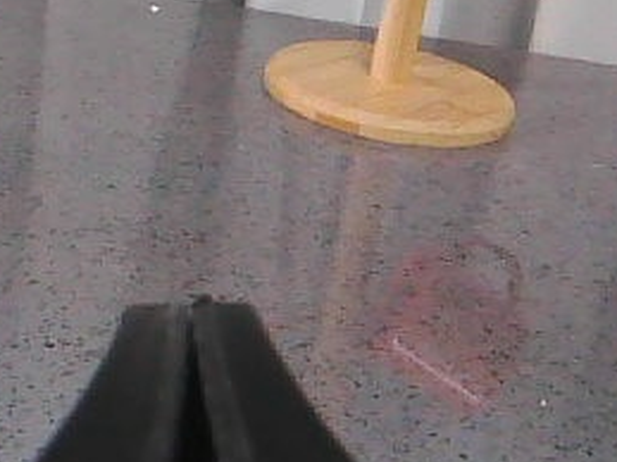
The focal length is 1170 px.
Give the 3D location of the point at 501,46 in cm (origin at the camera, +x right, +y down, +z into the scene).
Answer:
(12.4, -11.9, 76.7)

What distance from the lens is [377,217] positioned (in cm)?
49.2

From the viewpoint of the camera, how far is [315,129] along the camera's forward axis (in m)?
0.58

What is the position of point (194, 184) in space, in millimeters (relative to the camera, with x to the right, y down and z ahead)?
(-48, -19, 494)

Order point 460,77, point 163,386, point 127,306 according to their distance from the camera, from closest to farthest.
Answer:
point 163,386, point 127,306, point 460,77

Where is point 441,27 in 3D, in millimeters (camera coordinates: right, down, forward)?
(87, -133, 770)

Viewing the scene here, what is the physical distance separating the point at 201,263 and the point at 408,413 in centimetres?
10.3

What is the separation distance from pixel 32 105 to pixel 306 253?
17.0cm

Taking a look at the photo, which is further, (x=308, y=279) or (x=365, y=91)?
(x=365, y=91)

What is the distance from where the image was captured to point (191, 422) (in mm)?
95

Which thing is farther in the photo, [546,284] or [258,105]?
[258,105]

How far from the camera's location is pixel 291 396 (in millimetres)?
96

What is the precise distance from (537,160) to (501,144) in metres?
0.02

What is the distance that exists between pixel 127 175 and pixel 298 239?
0.08 m

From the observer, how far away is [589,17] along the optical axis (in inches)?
29.64

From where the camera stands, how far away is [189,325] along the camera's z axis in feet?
0.35

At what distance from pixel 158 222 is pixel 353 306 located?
0.284ft

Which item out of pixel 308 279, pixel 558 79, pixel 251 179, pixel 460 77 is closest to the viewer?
pixel 308 279

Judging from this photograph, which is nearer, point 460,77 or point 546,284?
point 546,284

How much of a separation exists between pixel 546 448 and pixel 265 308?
10.2 cm

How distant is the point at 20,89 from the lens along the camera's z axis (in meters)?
0.56

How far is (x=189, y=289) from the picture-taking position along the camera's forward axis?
1.350 ft

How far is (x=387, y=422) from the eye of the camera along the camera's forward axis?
1.180ft
